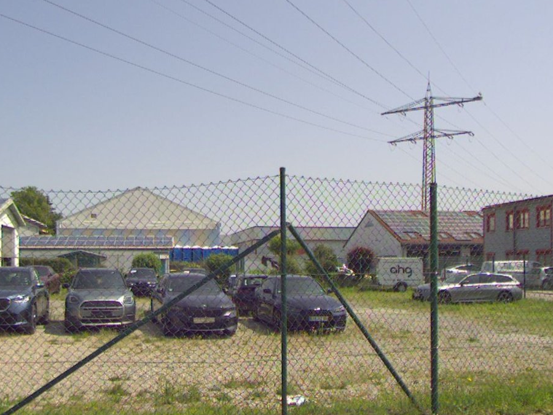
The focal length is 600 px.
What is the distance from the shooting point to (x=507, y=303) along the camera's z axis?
2430 centimetres

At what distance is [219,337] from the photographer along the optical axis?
14.0 metres

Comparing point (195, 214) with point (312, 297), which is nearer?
point (312, 297)

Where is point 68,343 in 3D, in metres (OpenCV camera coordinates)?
(-4.40, 2.76, 12.21)

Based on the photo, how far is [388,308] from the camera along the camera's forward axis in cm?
2301

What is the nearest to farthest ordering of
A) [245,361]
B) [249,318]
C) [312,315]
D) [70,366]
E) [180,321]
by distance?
[70,366], [245,361], [180,321], [312,315], [249,318]

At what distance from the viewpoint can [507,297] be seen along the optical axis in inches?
1083

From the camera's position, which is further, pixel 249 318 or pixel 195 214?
pixel 195 214

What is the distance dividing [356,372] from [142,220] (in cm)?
6704

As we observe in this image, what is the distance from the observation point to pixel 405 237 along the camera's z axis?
75600 millimetres

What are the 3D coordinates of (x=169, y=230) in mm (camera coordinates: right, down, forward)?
(-13505, 2781, 75103)

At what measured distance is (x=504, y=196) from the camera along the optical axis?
179ft

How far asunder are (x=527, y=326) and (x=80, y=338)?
12610 millimetres

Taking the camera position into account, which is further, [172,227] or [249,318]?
[172,227]

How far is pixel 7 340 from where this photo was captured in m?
12.2

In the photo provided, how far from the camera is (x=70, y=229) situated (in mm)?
72248

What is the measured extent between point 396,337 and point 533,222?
39.4 metres

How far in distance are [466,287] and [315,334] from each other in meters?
15.2

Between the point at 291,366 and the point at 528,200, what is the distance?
45070 millimetres

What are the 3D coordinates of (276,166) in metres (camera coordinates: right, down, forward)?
(-0.02, -0.32, 5.01)

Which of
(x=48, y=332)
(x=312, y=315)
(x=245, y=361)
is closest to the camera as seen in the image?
(x=245, y=361)

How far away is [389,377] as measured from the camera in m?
9.71

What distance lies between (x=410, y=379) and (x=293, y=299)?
20.8 feet
